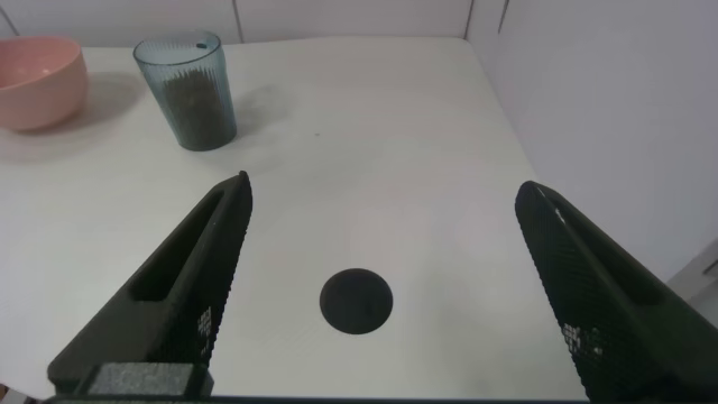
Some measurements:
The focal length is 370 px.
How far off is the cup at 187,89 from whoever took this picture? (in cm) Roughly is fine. 36
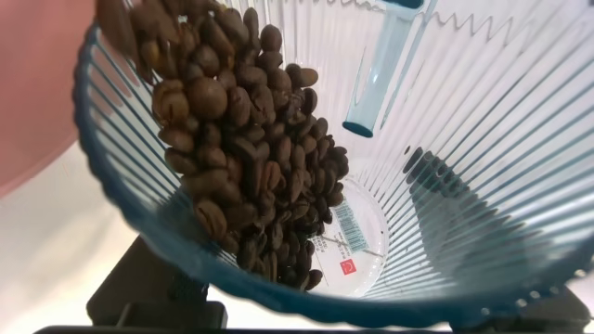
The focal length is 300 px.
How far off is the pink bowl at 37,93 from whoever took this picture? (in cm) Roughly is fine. 10
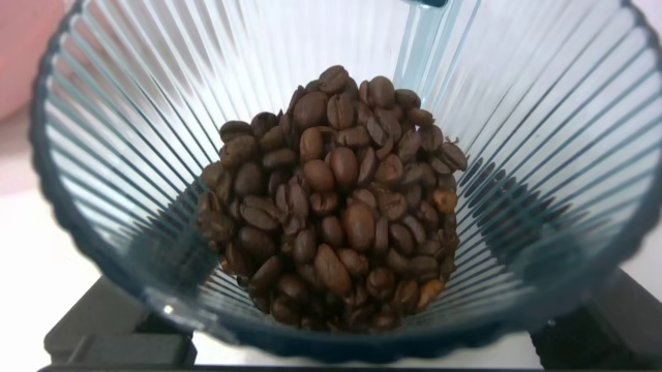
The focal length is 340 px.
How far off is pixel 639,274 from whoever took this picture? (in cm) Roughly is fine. 14
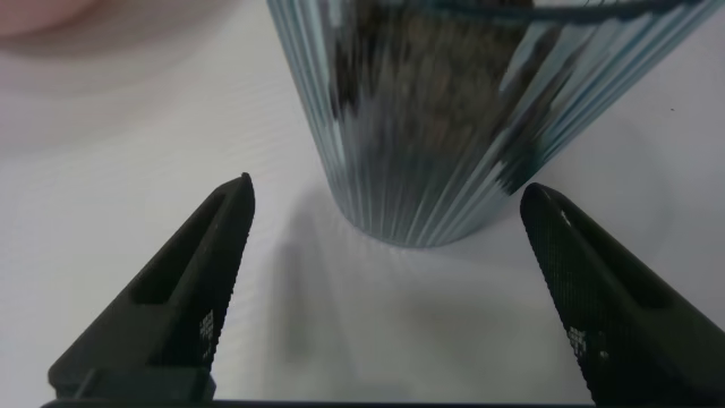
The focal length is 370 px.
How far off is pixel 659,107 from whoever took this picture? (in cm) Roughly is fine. 17
